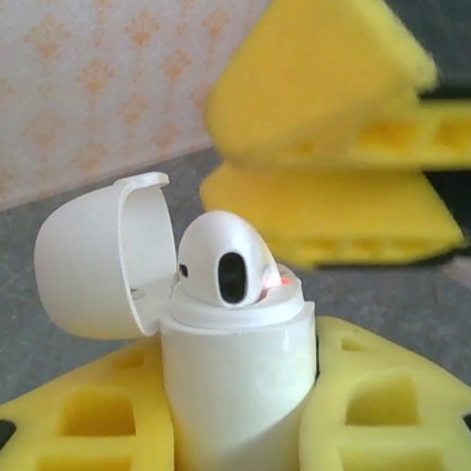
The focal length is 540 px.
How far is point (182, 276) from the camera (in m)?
0.068
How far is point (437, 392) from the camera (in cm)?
6.5
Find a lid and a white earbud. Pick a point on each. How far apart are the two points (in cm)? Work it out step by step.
Lid: at (105, 250), depth: about 6.4 cm
White earbud: at (228, 268), depth: about 6.5 cm
Offset across the image: about 1.5 cm
Depth offset = 6.5 - 6.4 = 0.1 cm
Distance = sqrt(offset across the image^2 + depth offset^2) = sqrt(1.5^2 + 0.1^2) = 1.5 cm
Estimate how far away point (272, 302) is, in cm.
6.5
